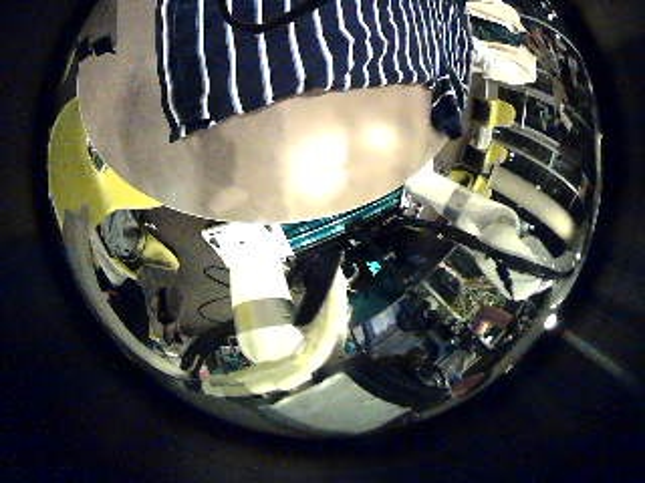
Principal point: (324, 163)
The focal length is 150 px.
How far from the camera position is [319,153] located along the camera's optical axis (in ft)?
0.580

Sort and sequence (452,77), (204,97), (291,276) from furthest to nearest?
(291,276) > (452,77) > (204,97)

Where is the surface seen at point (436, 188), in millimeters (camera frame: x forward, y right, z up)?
(326, 279, -63)

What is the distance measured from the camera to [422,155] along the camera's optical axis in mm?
275

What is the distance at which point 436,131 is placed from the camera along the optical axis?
27.1cm

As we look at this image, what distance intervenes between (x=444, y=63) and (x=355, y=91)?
20.2 centimetres

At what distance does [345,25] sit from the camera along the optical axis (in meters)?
0.128

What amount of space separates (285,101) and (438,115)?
262mm

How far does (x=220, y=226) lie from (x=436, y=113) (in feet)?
1.385

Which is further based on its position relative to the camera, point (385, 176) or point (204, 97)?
point (385, 176)

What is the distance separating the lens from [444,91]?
0.675ft

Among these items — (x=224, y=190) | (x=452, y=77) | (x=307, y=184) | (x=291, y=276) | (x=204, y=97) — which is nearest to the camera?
(x=204, y=97)

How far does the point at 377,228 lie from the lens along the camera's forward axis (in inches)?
15.81

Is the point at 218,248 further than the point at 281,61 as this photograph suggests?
Yes

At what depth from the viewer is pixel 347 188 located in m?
0.217

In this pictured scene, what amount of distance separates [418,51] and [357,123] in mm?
154

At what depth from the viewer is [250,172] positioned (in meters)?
0.151

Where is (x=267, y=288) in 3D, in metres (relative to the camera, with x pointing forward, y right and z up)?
(0.172, -0.084, -0.183)

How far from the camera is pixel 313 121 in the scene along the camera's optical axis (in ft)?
0.524

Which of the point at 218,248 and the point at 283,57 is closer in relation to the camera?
the point at 283,57

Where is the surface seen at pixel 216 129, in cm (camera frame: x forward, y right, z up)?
(12.2, -10.1, 3.1)

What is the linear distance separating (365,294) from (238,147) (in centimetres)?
34.5
